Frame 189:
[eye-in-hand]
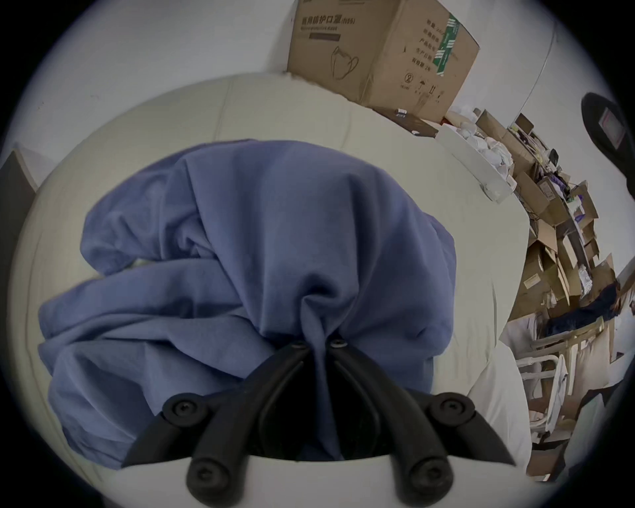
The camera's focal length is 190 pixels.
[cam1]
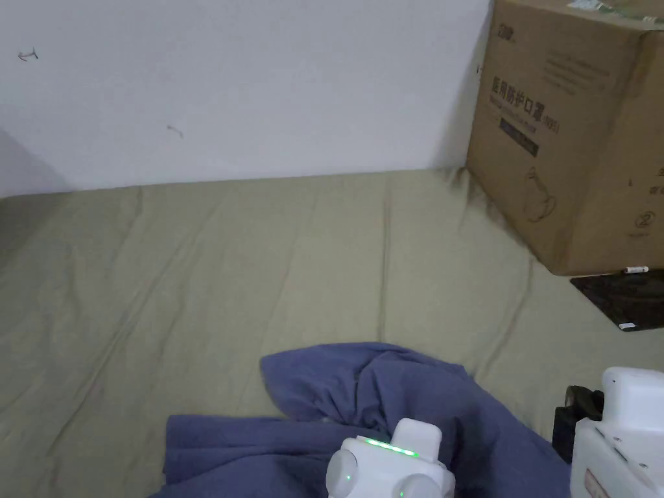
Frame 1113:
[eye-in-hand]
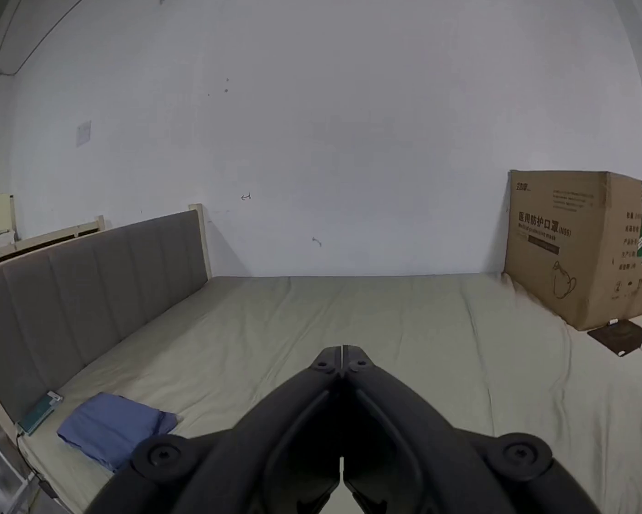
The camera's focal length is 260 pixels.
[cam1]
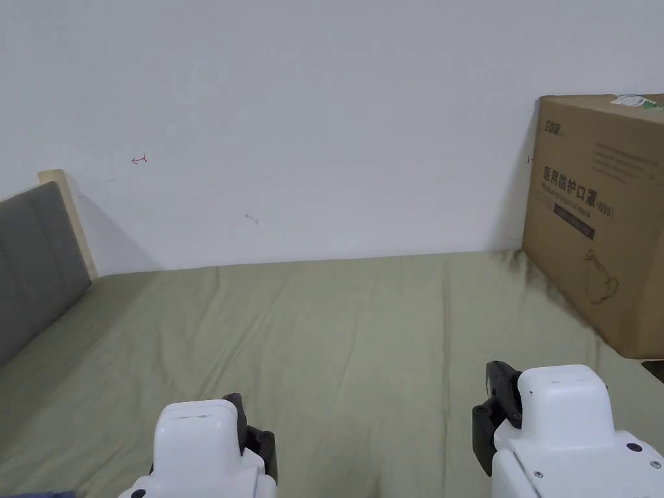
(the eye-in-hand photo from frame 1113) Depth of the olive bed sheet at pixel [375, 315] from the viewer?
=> 82.6 cm.
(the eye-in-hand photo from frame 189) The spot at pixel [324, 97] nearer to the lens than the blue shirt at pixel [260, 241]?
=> No.
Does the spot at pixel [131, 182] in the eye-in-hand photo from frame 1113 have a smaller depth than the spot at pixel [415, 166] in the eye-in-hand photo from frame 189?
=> No.
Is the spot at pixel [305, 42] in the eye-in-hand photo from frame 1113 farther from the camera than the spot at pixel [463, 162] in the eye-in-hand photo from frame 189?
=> Yes.
